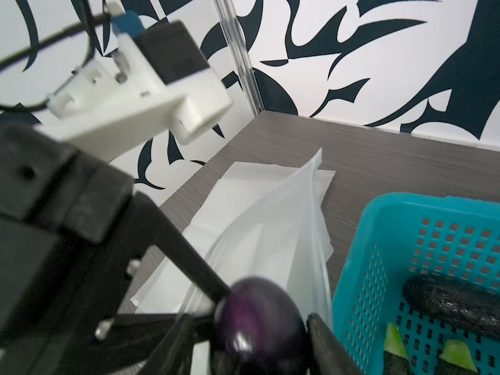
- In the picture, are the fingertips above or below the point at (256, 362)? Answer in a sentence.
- The fingertips appear above the point at (256, 362) in the picture.
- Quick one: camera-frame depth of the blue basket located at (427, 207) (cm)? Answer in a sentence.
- Judging by eye, the blue basket located at (427, 207) is 20.7cm from the camera.
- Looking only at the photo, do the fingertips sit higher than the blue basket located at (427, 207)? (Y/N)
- N.
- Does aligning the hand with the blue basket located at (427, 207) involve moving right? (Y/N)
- Y.
